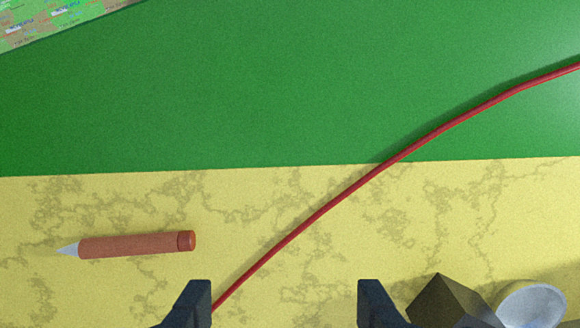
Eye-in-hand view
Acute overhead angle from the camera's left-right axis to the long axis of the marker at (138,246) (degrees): 4
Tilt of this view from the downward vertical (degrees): 20
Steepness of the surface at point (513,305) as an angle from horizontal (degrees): 0
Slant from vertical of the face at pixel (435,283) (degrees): 0
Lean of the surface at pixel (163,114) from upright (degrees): 90
